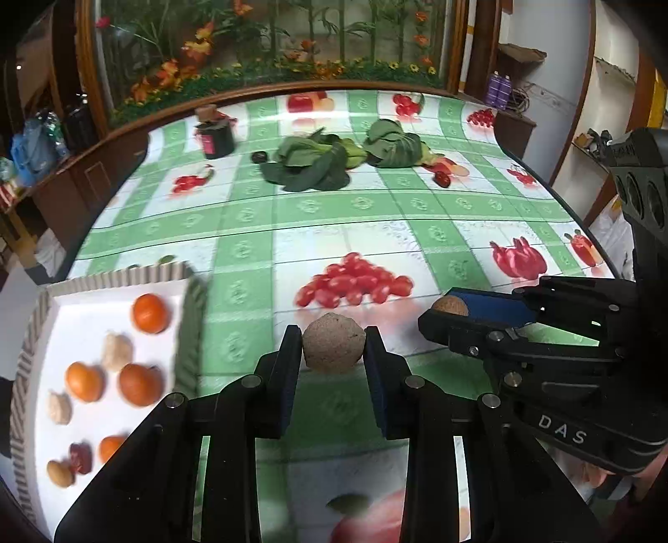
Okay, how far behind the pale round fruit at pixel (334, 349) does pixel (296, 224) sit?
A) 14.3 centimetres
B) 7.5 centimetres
A)
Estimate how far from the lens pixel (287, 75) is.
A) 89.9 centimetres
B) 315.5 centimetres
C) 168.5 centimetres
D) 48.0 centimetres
A)
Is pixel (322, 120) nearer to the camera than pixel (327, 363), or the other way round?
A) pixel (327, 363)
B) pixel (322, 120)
A)
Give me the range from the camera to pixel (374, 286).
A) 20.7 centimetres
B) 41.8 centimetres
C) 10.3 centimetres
A)
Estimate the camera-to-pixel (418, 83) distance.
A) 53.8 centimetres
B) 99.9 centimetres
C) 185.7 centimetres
B)
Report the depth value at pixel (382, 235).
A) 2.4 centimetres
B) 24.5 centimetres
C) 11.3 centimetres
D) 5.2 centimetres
B)
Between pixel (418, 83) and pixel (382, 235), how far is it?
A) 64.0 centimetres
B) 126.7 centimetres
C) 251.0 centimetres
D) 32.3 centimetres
B)
